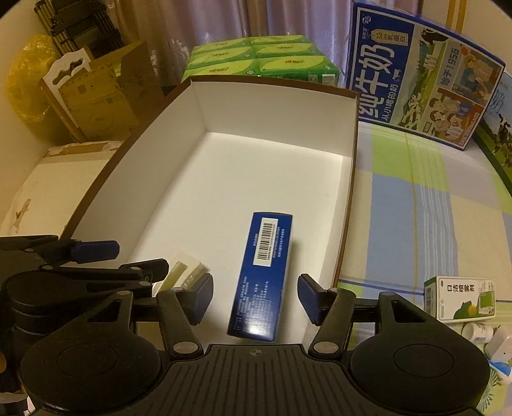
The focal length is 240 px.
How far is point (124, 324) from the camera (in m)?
0.062
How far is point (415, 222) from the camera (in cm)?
28.1
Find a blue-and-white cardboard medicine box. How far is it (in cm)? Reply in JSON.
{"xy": [264, 275], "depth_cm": 20.0}
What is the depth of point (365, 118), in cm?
38.2
